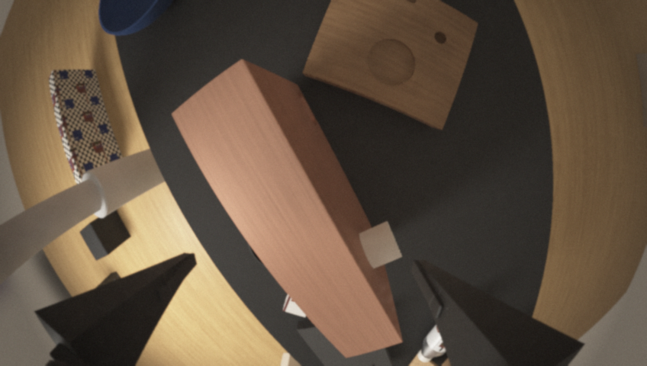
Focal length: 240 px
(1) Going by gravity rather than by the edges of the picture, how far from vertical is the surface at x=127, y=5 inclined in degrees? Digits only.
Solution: 49
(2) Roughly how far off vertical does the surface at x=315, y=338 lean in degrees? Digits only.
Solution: 90
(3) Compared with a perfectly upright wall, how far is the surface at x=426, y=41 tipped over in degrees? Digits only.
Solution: 90
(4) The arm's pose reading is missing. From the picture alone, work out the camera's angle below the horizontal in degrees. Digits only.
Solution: 71
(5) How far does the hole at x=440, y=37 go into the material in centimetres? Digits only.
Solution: 1.1
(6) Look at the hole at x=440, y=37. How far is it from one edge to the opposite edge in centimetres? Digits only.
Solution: 1.3
